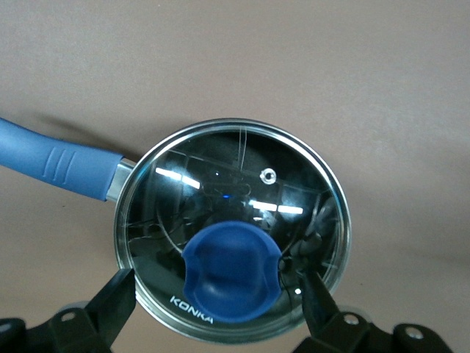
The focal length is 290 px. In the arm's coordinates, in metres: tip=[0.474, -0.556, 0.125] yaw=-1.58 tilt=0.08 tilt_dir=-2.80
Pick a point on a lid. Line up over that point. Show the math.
Lid: at (240, 178)
Where the gripper would land: (219, 287)
Error right in the image ≈ 0.014 m
Error up in the image ≈ 0.057 m
Image right, in the arm's axes = (cos(yaw), sin(yaw)) = (cos(-1.58), sin(-1.58)) = (-0.009, -1.000)
Image up, in the arm's axes = (-sin(yaw), cos(yaw)) = (1.000, -0.009)
Move = error right × image right + error up × image up = 0.014 × (-0.009, -1.000) + 0.057 × (1.000, -0.009) = (0.057, -0.015) m
Goal = tip + move = (0.474, -0.556) + (0.057, -0.015) = (0.531, -0.571) m
Distance to move = √(0.057² + (-0.015)²) = 0.059 m
Lined up already (within 0.02 m)? 0.059 ≥ 0.02, so no
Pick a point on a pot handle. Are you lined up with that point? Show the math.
Pot handle: at (77, 168)
Where the gripper would land: (219, 287)
Error right in the image ≈ -0.099 m
Error up in the image ≈ 0.066 m
Image right, in the arm's axes = (cos(yaw), sin(yaw)) = (cos(-1.58), sin(-1.58)) = (-0.009, -1.000)
Image up, in the arm's axes = (-sin(yaw), cos(yaw)) = (1.000, -0.009)
Move = error right × image right + error up × image up = -0.099 × (-0.009, -1.000) + 0.066 × (1.000, -0.009) = (0.067, 0.098) m
Goal = tip + move = (0.474, -0.556) + (0.067, 0.098) = (0.541, -0.458) m
Distance to move = √(0.067² + 0.098²) = 0.119 m
Lined up (within 0.02 m)? 0.119 ≥ 0.02, so no
